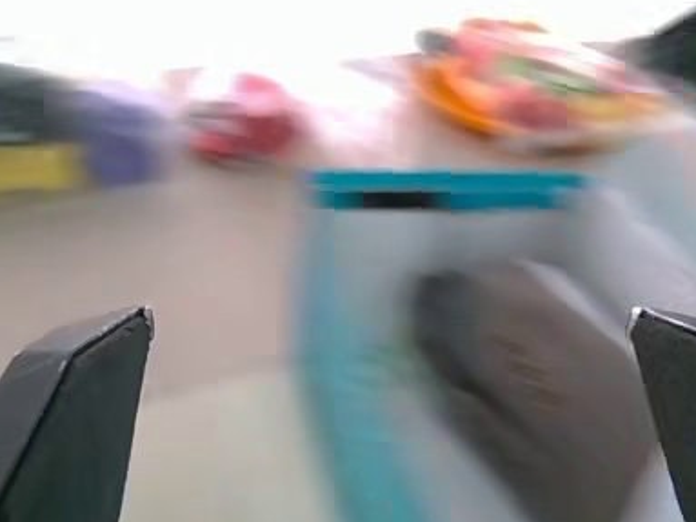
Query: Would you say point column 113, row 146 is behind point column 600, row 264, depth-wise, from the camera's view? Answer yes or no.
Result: yes
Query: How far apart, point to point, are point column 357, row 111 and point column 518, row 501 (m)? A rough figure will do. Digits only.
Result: 0.33
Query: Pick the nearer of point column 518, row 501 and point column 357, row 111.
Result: point column 518, row 501
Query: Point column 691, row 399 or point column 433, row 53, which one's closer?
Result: point column 691, row 399
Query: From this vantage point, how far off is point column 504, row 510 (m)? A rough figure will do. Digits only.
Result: 0.25
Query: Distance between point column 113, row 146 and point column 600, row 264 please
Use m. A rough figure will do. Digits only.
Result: 0.29
